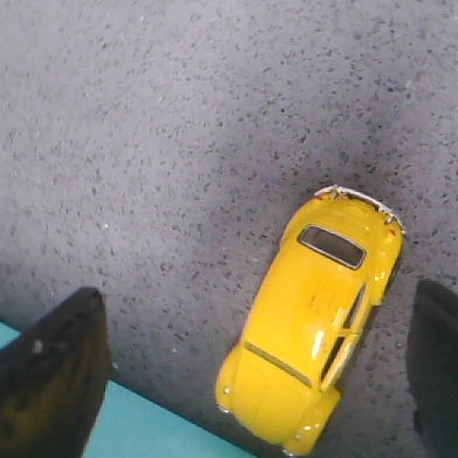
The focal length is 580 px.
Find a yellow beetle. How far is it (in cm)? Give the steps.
Pixel: (330, 271)
Edge pixels: (256, 435), (367, 196)
Apparent size = √((367 − 256)² + (435 − 196)²) = 264 px
True size ≈ 10.5 cm
Depth = focal length × true size / apparent size = 580 × 10.5 / 264 = 23.1 cm
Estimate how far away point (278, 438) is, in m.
0.226
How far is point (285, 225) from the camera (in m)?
0.257
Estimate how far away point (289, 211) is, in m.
0.257
